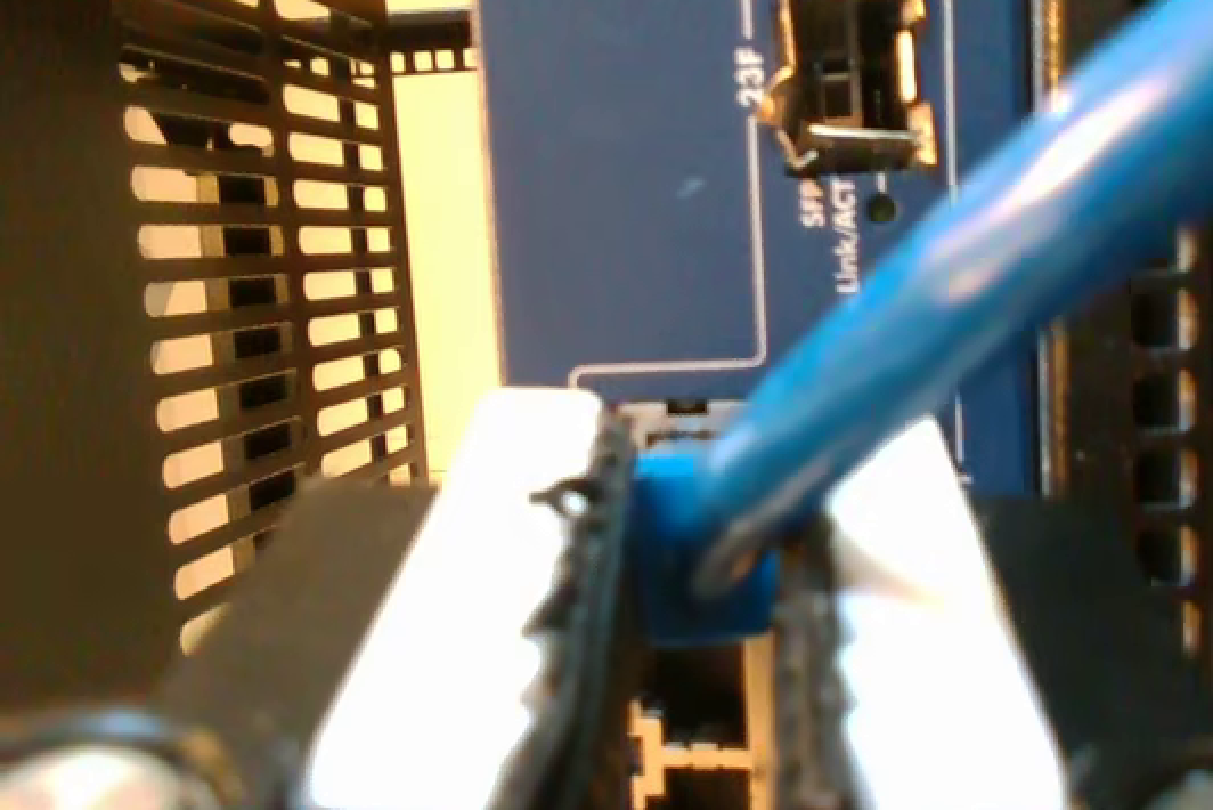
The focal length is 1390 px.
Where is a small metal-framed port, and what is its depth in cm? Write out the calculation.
Pixel: (844, 108)
Opposite edges: (779, 69), (915, 58)
Span in the image = sqrt((915 - 779)^2 + (69 - 58)^2) = 136 px
True span: about 1.1 cm
Distance from the camera = focal length * true span / span in the image = 1390 * 1.1 / 136 = 11.2 cm
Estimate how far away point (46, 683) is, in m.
0.298
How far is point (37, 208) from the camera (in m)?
0.300
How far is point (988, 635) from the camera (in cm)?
7.5
